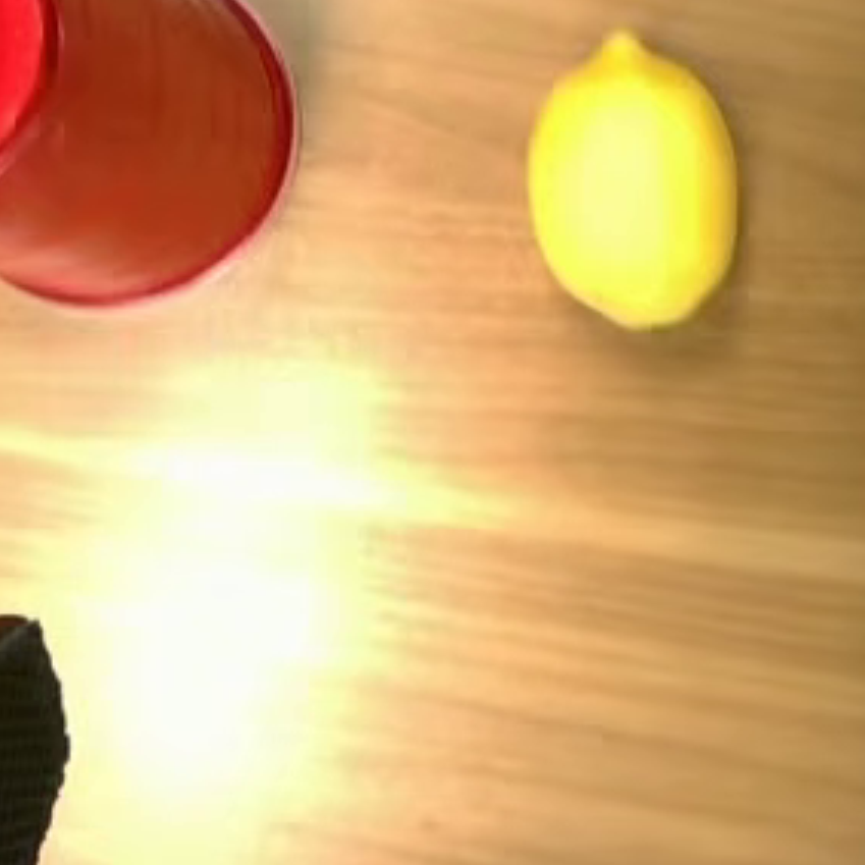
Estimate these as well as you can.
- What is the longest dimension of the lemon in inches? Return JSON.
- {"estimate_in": 2.7}
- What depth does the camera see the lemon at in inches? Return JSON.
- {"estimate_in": 10.5}
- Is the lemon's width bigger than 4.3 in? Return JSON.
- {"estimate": false}
